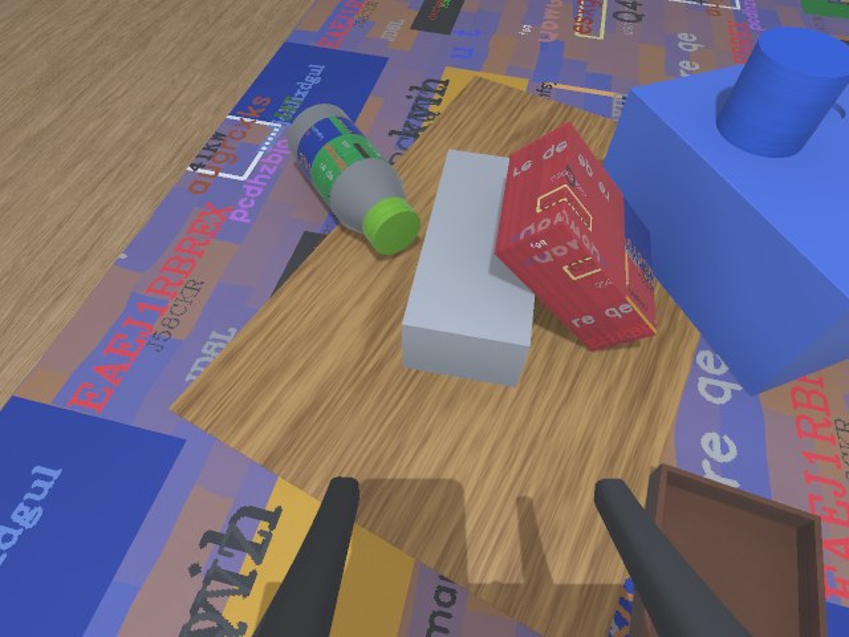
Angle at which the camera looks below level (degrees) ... 55 deg
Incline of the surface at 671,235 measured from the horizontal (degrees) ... 90 deg
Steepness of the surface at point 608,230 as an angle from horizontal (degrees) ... 46 deg
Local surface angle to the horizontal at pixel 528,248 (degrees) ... 90 deg
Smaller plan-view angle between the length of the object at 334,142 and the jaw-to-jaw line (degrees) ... 58 deg
